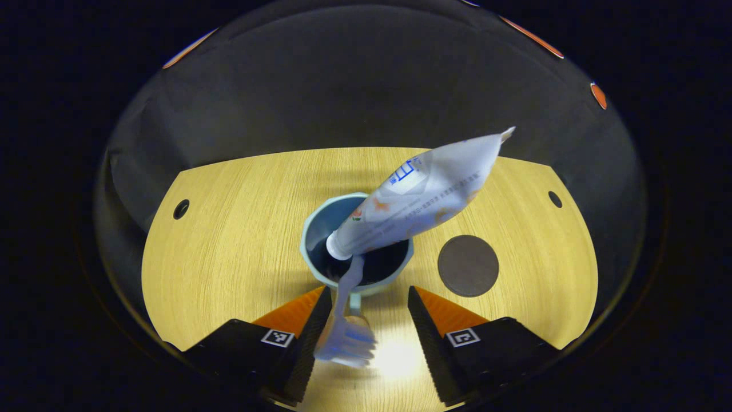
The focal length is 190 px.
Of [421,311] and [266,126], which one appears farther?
[266,126]

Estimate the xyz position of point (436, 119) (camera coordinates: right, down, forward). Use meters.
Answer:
(0.106, -0.152, 0.229)

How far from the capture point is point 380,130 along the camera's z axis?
25.8cm

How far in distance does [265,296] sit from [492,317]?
0.315 meters

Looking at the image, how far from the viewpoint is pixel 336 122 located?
0.781ft

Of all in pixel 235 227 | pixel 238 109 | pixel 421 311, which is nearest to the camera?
pixel 421 311

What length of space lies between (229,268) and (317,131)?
276 mm

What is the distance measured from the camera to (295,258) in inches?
8.82

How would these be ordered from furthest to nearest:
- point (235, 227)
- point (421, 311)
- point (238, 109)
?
point (235, 227), point (238, 109), point (421, 311)

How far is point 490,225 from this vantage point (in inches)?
10.01

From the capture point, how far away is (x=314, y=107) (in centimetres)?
20.9

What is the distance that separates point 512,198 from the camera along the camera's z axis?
0.942ft

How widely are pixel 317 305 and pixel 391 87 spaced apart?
26.8 centimetres

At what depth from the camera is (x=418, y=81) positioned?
16.9 cm

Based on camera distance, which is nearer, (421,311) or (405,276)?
(421,311)

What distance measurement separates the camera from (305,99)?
19.4 centimetres

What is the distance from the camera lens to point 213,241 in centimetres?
22.9

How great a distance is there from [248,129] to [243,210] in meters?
0.156

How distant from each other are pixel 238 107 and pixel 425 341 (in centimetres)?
35.7

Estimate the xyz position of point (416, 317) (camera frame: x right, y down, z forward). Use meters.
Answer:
(0.036, 0.089, 0.107)

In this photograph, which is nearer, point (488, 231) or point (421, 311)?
point (421, 311)

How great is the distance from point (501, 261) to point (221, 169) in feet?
1.922

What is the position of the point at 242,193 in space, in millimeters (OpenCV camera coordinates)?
(-231, -34, 286)
